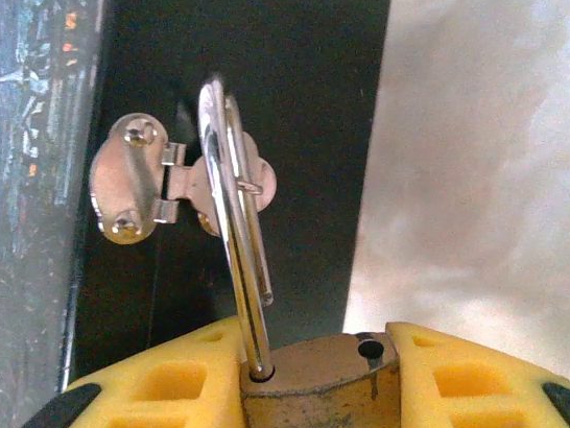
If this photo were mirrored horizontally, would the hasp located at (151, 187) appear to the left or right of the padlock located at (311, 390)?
right

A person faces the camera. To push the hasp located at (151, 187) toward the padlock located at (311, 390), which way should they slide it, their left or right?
left

